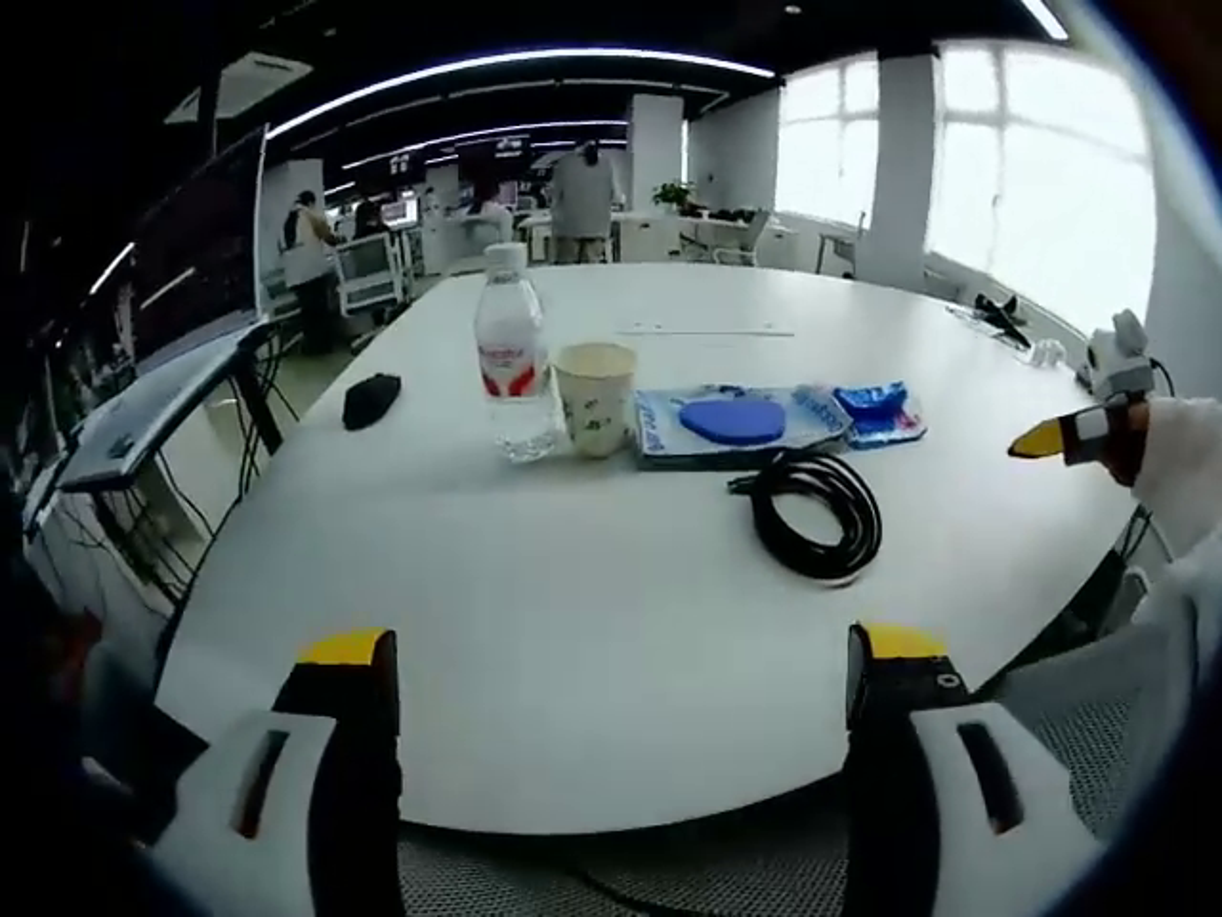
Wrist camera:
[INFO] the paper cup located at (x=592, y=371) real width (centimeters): 5
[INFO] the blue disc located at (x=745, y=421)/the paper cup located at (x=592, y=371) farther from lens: blue disc
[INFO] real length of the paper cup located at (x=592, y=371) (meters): 0.10
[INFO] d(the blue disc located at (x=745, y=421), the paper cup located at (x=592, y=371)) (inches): 6
